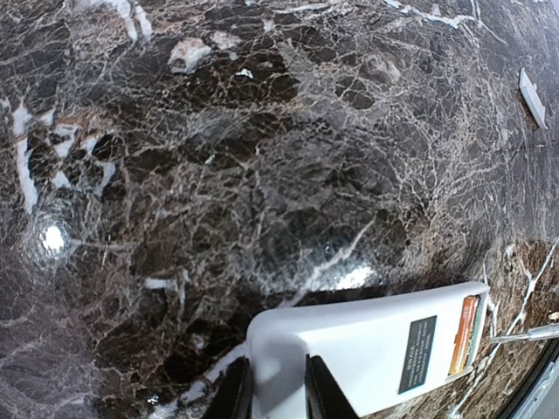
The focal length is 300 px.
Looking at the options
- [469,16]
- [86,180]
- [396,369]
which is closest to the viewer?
[86,180]

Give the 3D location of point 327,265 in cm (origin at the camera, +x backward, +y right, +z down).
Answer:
(-11.5, 2.2, 2.2)

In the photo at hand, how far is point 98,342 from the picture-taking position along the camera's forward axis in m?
0.087

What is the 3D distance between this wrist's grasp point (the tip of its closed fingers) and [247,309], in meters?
0.025

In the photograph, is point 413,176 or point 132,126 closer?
point 132,126

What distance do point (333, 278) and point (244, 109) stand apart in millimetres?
73

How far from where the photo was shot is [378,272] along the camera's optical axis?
123 mm

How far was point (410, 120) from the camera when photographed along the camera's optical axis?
0.422 ft

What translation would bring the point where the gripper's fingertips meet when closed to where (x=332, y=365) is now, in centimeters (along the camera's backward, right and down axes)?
(-0.4, 1.9, 0.2)

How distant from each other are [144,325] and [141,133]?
66 millimetres

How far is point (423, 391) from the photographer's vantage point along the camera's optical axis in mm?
114

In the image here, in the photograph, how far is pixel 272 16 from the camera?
106mm

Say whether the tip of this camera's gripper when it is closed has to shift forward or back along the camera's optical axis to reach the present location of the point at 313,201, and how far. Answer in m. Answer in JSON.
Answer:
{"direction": "forward", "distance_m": 0.020}

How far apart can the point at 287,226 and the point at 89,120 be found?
0.264ft

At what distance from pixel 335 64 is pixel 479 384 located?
238 millimetres

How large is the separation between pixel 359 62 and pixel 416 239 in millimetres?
86

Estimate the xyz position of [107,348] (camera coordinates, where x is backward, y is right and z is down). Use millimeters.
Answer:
(-88, -59, 49)

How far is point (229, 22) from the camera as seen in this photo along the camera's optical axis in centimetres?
10.0

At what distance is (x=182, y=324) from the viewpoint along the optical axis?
9.7 cm

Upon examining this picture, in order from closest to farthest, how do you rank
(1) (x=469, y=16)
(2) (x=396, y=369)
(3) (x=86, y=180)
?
1. (3) (x=86, y=180)
2. (2) (x=396, y=369)
3. (1) (x=469, y=16)

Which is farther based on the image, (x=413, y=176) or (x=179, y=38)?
(x=413, y=176)

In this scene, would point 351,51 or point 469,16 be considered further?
point 469,16

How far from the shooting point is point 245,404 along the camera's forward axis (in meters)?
0.078

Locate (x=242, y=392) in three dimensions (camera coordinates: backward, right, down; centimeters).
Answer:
(-7.4, -0.8, 5.1)

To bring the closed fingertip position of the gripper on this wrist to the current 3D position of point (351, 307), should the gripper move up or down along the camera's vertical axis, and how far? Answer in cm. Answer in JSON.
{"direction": "up", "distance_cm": 1.8}

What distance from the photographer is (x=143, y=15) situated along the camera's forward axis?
0.294ft

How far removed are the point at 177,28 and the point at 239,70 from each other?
0.030 m
